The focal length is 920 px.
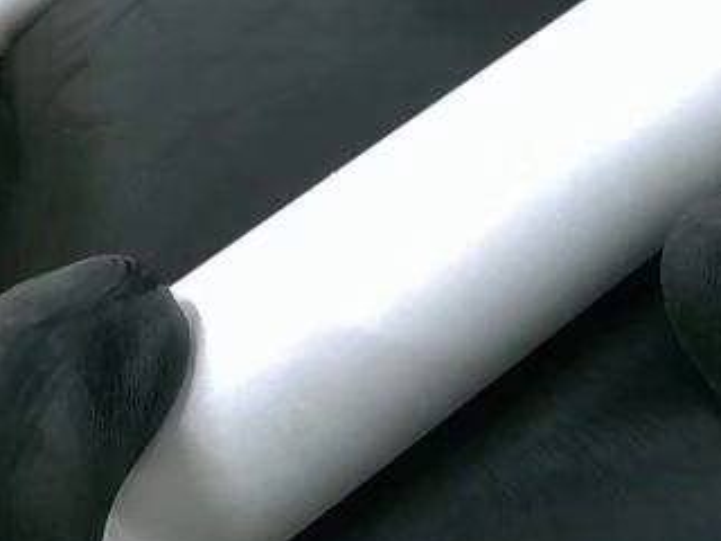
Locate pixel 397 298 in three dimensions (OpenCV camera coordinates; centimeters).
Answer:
(0.4, 0.3, 10.4)

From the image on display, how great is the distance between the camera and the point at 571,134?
0.358ft

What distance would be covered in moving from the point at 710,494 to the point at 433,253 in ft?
0.135

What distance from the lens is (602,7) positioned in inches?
4.71

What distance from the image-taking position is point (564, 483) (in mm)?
114

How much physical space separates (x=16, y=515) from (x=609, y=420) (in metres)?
0.076

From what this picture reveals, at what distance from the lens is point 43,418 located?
68 millimetres

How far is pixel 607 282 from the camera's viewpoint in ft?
0.374

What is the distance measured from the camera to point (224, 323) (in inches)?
4.13

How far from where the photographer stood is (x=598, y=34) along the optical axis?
11.6 centimetres

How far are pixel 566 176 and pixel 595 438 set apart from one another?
0.109ft

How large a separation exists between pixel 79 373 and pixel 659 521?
67mm

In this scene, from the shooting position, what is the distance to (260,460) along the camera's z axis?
0.102 meters

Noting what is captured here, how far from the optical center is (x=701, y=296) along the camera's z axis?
0.307 ft

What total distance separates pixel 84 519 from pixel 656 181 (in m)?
0.076

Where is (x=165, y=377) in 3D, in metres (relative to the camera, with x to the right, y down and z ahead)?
(-0.021, 0.011, 0.096)

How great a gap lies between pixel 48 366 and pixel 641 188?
73 millimetres

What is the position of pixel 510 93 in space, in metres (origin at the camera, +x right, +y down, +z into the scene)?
(0.019, -0.022, 0.113)
